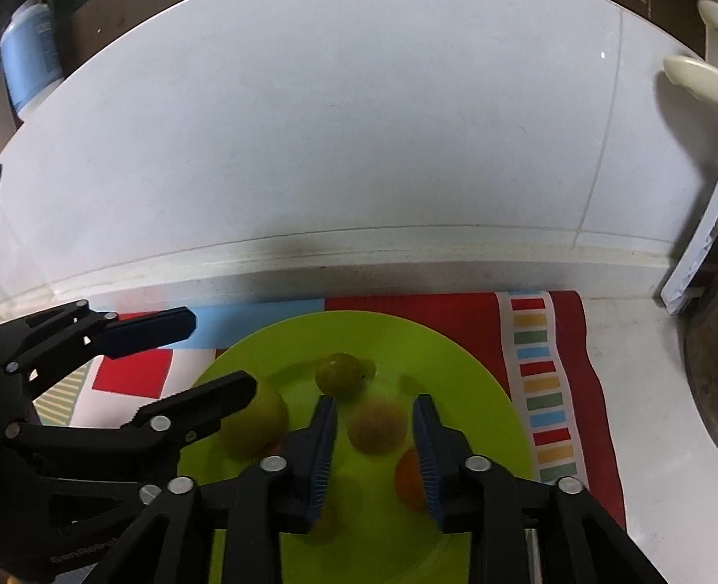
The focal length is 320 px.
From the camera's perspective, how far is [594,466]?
134mm

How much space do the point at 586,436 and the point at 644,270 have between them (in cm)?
16.9

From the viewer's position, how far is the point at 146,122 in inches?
6.08

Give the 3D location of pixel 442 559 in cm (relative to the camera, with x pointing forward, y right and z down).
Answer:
(11.1, 4.0, 13.2)

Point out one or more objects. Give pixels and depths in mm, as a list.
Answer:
- white wall (370, 145): 176 mm
- small brownish fruit (375, 427): 155 mm
- dark olive-green fruit (339, 372): 180 mm
- green plate (472, 376): 176 mm
- orange fruit (408, 476): 130 mm
- striped mat (539, 376): 183 mm

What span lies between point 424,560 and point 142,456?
138 millimetres

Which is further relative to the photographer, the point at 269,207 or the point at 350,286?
the point at 350,286

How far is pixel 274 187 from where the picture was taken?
0.198m

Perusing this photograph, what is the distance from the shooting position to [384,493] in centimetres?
14.6

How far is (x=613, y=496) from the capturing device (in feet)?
0.382

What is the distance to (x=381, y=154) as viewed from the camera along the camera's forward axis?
0.180 meters

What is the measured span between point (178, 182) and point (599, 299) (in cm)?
35.9

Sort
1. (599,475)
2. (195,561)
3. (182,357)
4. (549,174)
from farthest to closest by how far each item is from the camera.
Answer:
1. (182,357)
2. (549,174)
3. (599,475)
4. (195,561)

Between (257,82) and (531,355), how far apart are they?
0.248m

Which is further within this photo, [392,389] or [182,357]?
[182,357]

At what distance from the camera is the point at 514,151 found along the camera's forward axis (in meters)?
0.168

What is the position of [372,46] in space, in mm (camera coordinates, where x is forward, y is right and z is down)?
(131, 5, -132)

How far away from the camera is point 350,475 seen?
0.156 meters
